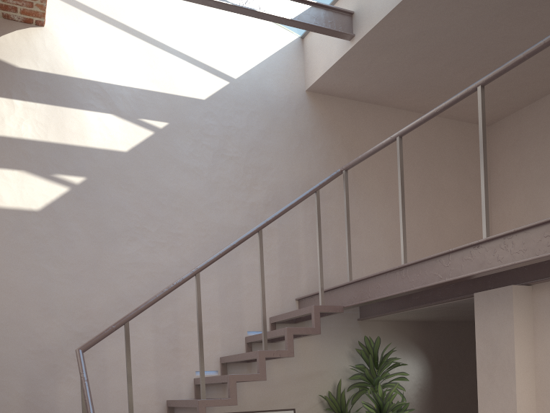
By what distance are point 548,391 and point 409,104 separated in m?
3.81

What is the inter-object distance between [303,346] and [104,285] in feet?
6.29

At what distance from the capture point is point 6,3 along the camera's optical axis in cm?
585

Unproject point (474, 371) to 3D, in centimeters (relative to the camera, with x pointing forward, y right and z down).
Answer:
(704, 224, 177)

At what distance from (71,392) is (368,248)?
324 centimetres

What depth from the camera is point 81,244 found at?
5676 mm

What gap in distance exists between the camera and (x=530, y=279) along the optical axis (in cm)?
457

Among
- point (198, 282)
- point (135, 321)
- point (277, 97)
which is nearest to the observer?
point (198, 282)

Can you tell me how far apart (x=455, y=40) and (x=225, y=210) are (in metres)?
2.45

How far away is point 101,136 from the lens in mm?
6004

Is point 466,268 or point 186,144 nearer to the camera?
point 466,268

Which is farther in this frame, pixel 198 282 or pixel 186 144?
pixel 186 144

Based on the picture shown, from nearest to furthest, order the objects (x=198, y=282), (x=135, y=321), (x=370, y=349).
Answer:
1. (x=198, y=282)
2. (x=135, y=321)
3. (x=370, y=349)

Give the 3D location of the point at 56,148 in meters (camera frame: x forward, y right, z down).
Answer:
(5.82, -1.76, -0.42)

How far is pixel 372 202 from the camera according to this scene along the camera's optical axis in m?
7.00

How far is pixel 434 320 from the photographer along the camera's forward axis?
6.80 meters

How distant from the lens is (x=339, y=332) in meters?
6.46

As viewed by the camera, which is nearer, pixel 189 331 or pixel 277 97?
pixel 189 331

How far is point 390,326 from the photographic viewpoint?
6.72 meters

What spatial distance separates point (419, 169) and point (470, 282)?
2.41 metres

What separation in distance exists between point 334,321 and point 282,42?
2697 millimetres

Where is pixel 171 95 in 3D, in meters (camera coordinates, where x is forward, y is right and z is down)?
(6.37, -0.90, -0.92)

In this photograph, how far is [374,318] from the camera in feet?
20.9
